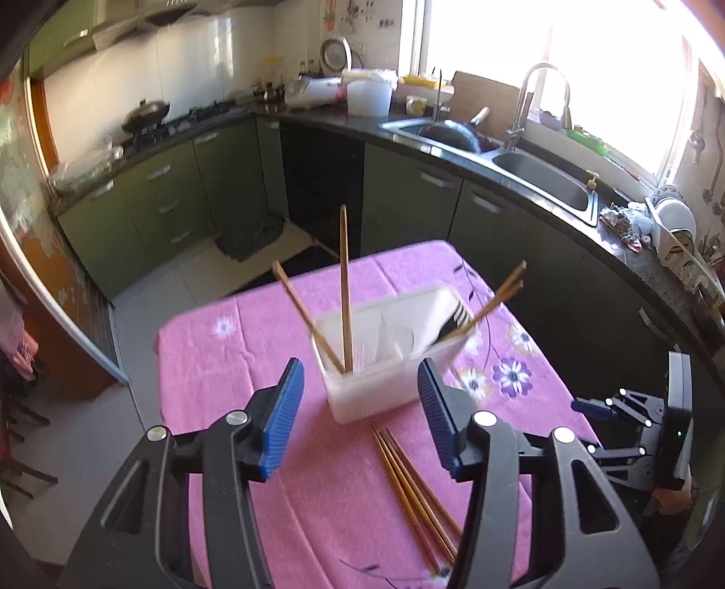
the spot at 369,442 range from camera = 30.9 cm.
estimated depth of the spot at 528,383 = 35.9 cm.
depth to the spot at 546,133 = 82.1 cm.
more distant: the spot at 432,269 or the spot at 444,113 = The spot at 444,113.
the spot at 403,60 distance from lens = 106.8 cm.
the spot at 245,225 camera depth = 175.4 cm.
